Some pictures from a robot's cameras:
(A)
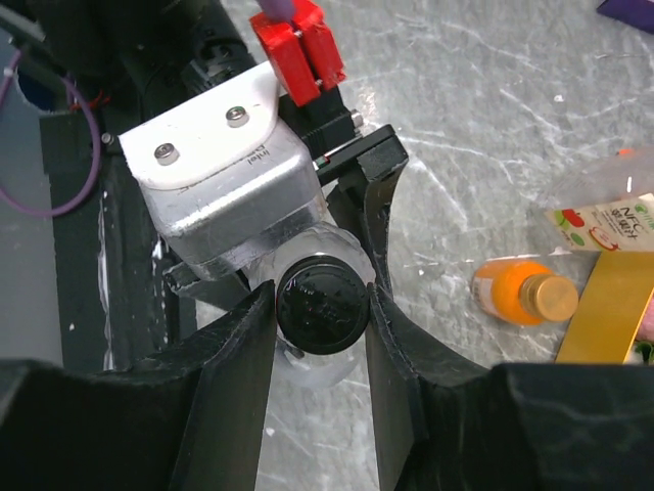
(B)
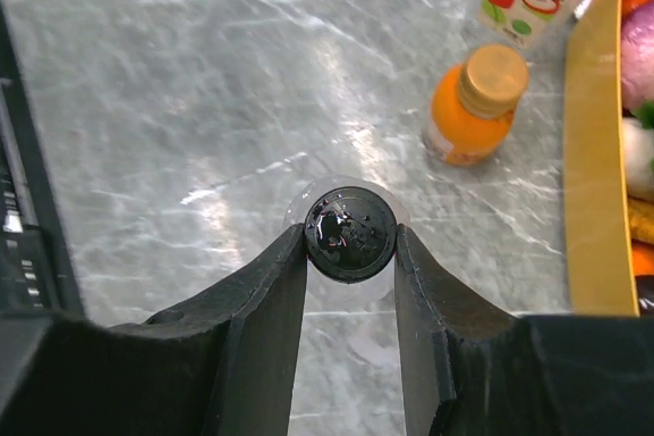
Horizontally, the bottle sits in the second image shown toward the right.
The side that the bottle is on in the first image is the right.
